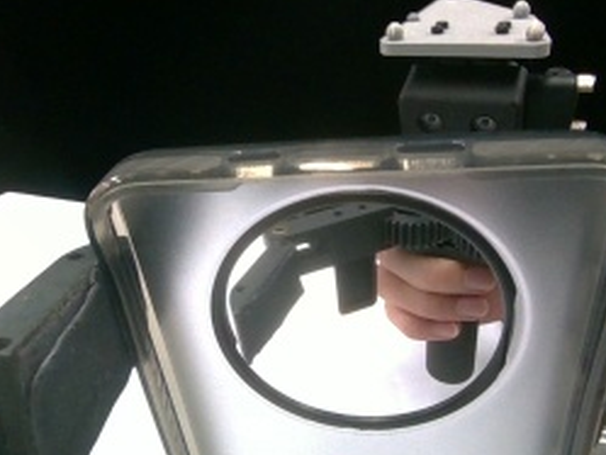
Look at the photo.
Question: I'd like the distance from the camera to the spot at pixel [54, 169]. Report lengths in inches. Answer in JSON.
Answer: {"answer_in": 53.5}

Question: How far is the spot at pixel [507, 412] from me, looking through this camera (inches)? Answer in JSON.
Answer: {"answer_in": 3.3}

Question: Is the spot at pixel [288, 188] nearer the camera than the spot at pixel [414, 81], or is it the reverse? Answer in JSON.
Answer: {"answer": "spot at pixel [288, 188]"}

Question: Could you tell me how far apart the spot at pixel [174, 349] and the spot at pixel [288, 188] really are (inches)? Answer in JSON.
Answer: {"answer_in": 1.3}

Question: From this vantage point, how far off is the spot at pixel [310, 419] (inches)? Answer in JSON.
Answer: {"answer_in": 3.6}

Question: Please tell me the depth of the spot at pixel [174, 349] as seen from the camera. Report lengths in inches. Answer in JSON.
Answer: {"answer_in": 3.3}

